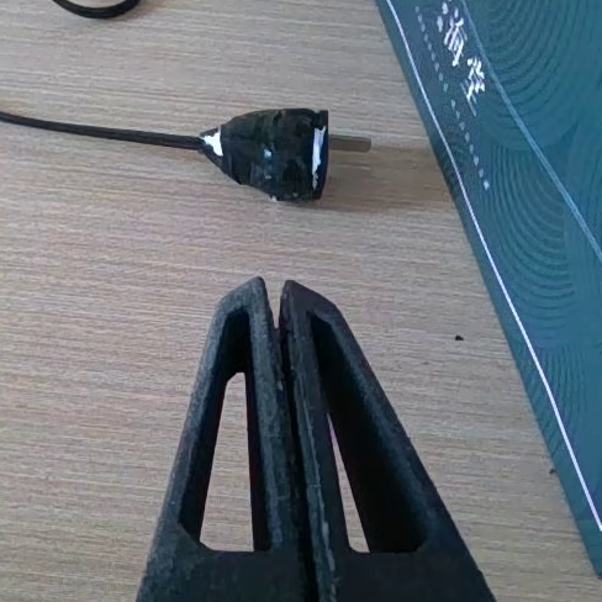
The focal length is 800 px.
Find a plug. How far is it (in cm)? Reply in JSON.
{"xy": [273, 144], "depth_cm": 25.9}
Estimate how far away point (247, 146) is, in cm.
26.0
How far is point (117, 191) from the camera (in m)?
0.276
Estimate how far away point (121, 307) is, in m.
0.255
